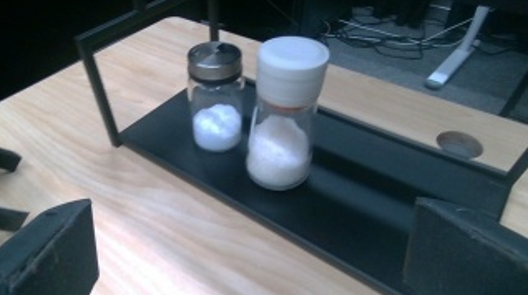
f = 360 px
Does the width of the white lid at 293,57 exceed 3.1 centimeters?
yes

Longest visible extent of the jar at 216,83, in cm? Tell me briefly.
Somewhere around 11.0 centimeters.

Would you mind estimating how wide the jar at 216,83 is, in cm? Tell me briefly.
Maybe 5.3 centimeters.

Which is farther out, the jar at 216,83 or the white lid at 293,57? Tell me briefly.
The jar is the farther one.

